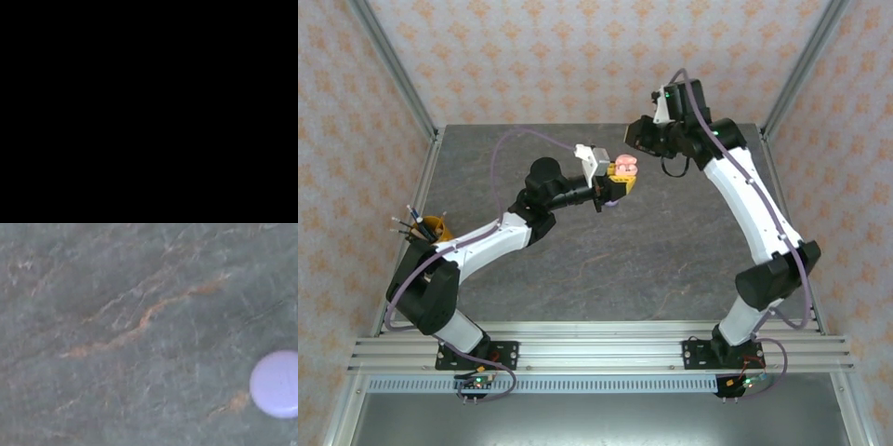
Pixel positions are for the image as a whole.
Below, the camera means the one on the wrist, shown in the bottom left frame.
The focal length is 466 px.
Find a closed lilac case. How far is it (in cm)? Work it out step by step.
Location: (286, 384)
Opposite edges: (286, 350), (286, 418)
Size in pixels = 418 - 350 = 68 px
True size: about 4.9 cm
Distance = focal length * true size / size in pixels = 466 * 4.9 / 68 = 33.6 cm
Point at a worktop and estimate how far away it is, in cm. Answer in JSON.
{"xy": [119, 248], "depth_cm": 44.5}
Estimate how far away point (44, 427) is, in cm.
47.7
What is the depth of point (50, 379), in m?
0.478
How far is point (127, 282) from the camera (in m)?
0.436
